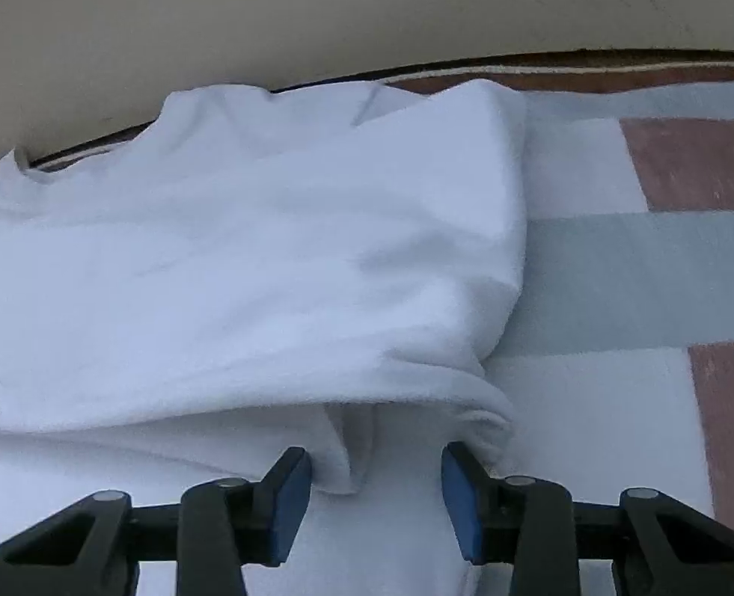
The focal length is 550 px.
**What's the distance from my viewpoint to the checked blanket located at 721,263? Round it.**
8 inches

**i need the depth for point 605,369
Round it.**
7 inches

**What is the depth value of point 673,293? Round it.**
8 inches

